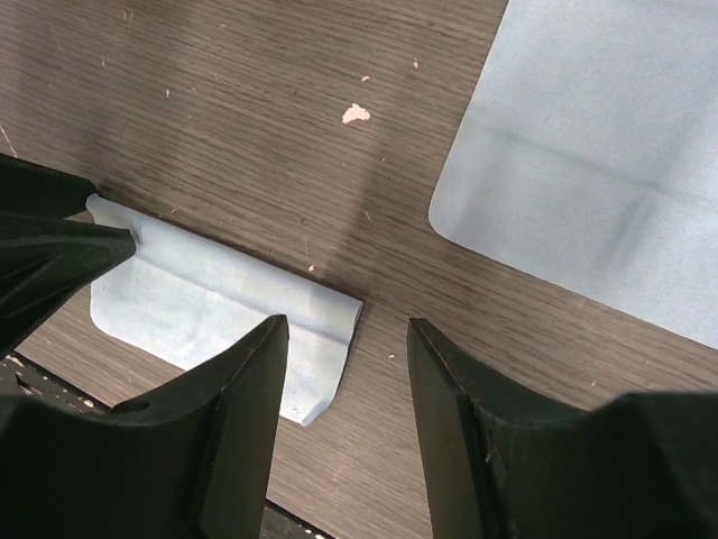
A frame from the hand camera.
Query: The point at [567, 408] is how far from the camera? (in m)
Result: Seen from the camera, the point at [567, 408] lies at a depth of 0.074 meters.
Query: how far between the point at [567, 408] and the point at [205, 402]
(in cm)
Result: Measured point to point, the point at [567, 408] and the point at [205, 402] are 6.2 centimeters apart.
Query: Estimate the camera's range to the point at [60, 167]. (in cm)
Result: In this image, the depth of the point at [60, 167] is roughly 21.1 centimeters.
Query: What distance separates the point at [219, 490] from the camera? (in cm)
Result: The point at [219, 490] appears at a camera distance of 7.6 centimeters.
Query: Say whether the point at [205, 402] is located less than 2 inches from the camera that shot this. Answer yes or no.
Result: no
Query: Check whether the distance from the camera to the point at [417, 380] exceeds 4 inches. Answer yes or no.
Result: yes
